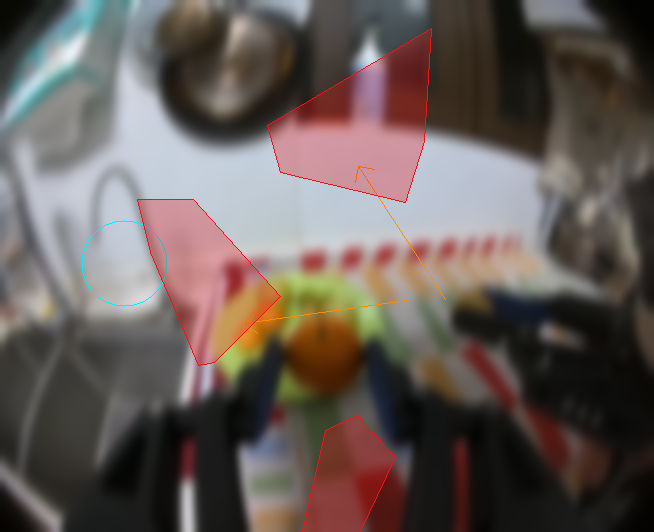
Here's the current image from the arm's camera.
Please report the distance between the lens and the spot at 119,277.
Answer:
37.2 cm.
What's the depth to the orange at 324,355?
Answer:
10.8 cm.
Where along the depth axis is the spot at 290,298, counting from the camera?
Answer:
34.3 cm.
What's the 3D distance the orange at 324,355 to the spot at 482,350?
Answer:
28.3 cm.
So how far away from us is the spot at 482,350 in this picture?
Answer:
28.1 cm.
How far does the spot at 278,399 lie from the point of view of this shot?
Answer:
23.8 cm.
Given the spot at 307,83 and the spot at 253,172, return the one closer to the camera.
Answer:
The spot at 307,83.
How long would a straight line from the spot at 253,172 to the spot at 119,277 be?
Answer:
33.3 cm.
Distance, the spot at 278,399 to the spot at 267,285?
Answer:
15.4 cm.
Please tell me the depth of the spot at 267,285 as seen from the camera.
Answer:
33.3 cm.
